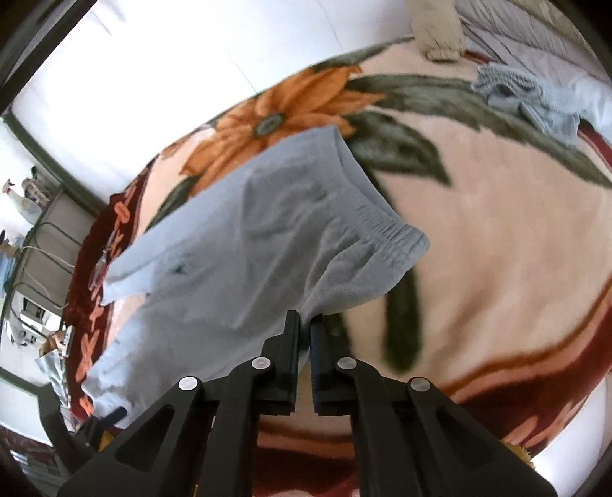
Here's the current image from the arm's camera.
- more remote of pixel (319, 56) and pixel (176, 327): Pixel (319, 56).
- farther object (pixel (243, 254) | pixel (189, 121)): Pixel (189, 121).
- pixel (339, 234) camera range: 7.6 inches.
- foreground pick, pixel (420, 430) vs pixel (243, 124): Pixel (420, 430).
